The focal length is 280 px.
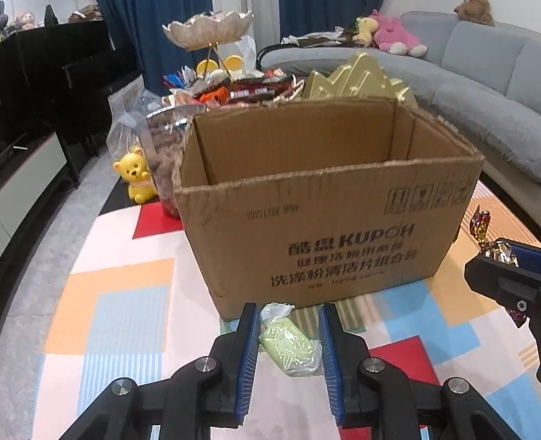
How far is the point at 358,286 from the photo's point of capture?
0.25 meters

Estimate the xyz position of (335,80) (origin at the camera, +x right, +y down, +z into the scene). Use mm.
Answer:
(89, -199, 360)

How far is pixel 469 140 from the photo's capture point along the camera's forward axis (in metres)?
0.94

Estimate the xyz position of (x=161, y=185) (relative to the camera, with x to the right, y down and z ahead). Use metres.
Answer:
(-0.146, -0.048, 0.358)

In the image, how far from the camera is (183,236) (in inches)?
14.09

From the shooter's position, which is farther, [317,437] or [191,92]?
[191,92]

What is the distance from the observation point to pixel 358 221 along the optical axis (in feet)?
0.62

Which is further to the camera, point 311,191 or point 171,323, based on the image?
point 171,323

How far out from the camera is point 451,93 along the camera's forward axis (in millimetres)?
958

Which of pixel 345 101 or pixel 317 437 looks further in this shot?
pixel 345 101

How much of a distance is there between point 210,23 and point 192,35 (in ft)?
0.14

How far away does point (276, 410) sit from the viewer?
18.5cm

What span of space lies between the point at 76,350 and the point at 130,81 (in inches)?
86.34

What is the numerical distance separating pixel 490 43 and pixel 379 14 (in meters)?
1.24

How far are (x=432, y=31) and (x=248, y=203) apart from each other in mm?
2478

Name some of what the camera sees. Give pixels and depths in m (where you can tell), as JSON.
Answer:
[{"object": "patterned cloth", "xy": [118, 332], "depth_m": 0.251}, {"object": "clear wrapper", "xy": [291, 344]}, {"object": "open cardboard box", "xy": [338, 259], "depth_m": 0.214}]

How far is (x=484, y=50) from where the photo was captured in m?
1.17

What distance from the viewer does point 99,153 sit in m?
1.84
